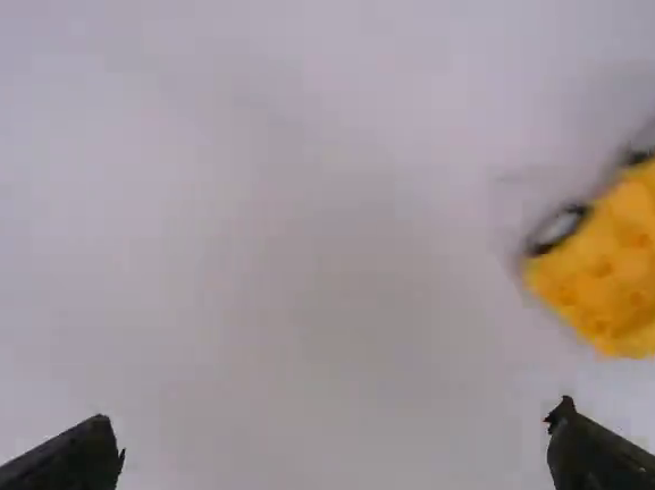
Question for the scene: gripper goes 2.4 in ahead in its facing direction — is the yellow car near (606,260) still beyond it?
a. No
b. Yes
b
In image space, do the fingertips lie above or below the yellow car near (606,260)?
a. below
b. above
a
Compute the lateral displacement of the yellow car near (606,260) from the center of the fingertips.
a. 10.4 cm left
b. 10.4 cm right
b
